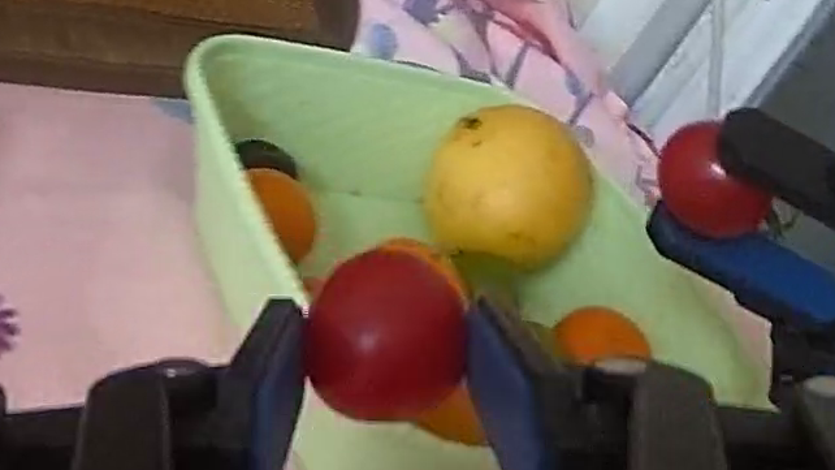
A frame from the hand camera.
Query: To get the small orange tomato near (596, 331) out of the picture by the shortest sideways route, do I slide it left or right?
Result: Right
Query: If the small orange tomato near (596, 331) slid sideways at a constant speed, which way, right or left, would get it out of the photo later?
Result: Left
